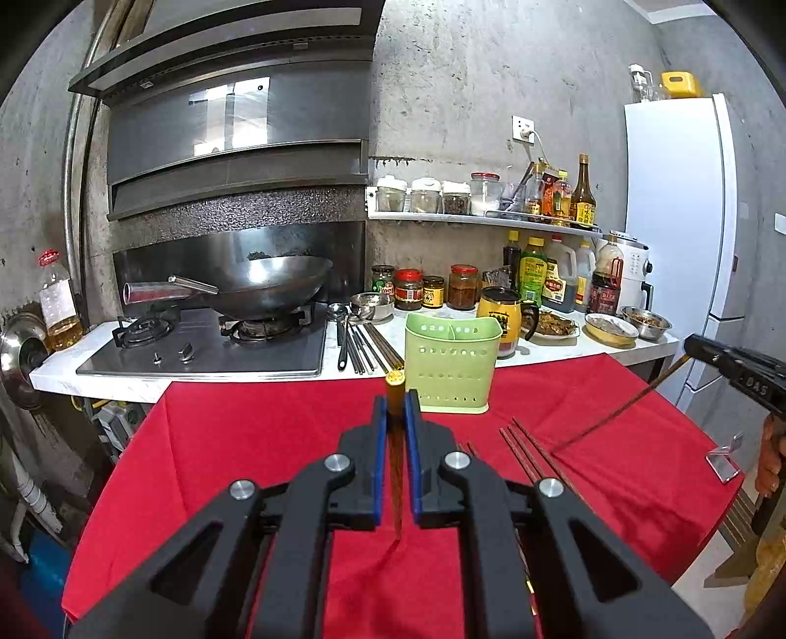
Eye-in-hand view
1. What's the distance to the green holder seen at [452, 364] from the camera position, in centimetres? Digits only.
42.7
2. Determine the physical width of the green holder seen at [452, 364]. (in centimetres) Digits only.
13.4
